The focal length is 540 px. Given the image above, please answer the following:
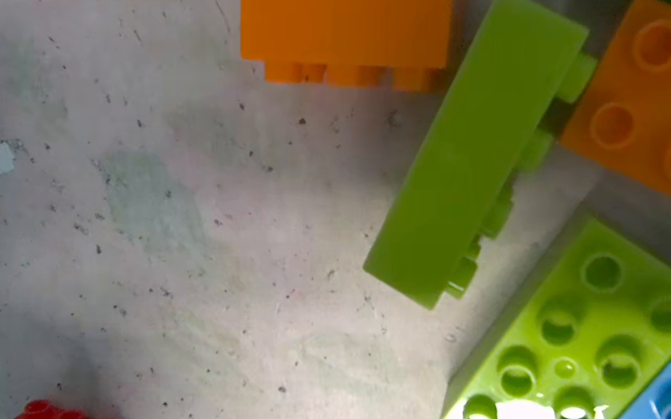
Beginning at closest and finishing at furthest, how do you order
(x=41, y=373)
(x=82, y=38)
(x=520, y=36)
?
1. (x=520, y=36)
2. (x=82, y=38)
3. (x=41, y=373)

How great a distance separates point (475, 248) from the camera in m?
0.13

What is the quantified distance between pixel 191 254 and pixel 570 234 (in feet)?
0.39

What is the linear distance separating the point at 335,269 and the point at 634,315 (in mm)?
80

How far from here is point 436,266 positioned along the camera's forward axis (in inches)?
4.83

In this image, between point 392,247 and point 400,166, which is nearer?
point 392,247

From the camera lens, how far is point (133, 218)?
0.19 metres

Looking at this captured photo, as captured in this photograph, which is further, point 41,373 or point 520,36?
point 41,373

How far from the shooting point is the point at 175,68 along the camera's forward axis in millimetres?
172

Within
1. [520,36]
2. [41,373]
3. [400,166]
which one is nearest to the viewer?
[520,36]

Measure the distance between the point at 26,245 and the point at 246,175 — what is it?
10.2cm

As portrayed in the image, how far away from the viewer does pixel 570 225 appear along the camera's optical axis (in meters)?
0.14

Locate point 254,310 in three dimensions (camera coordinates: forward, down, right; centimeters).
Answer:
(17.9, 3.2, -2.7)

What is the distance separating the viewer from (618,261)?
0.12 metres

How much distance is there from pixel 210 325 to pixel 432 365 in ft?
0.25

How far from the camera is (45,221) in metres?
0.20

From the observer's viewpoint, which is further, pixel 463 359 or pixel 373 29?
pixel 463 359

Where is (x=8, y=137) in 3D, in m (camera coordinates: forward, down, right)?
(0.200, -0.025, -0.123)

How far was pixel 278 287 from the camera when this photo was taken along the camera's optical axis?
17.4 cm

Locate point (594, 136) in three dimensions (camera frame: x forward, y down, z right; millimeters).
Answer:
(117, -14, 55)

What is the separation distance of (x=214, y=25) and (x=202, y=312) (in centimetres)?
8.9

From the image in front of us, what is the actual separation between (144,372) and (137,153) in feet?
0.25

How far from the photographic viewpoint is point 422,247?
0.12m
